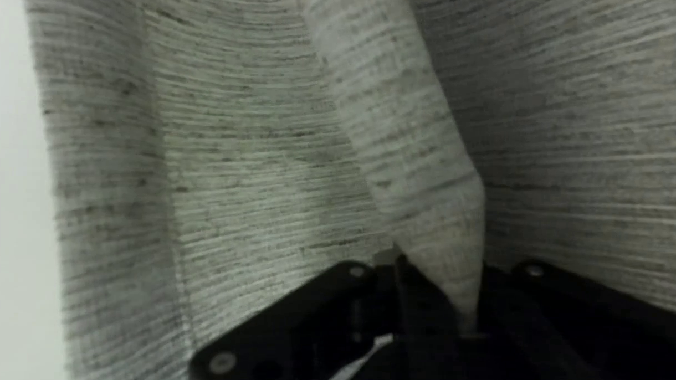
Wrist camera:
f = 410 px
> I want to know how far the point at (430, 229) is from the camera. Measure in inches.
4.3in
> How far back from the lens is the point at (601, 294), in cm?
10.7cm
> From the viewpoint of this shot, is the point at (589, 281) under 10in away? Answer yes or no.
Yes
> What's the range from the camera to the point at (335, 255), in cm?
18.0cm
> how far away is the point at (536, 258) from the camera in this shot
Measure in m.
0.139m
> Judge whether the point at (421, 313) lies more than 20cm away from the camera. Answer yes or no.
No
